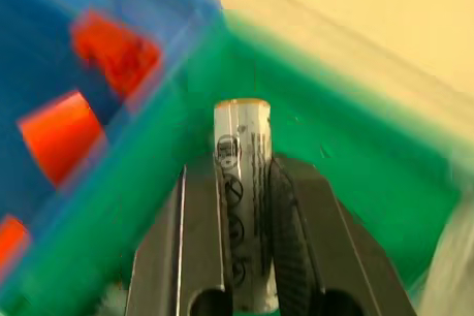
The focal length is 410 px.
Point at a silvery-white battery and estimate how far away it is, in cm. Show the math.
Location: (242, 120)
Edge pixels: (241, 99), (251, 311)
Size in the image = √((251 - 241)² + (311 - 99)²) = 212 px
True size ≈ 4.7 cm
Distance = focal length · true size / size in the image = 410 · 4.7 / 212 = 9.1 cm
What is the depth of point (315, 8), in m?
0.23
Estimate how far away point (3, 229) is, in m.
0.17
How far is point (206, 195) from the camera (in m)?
0.07
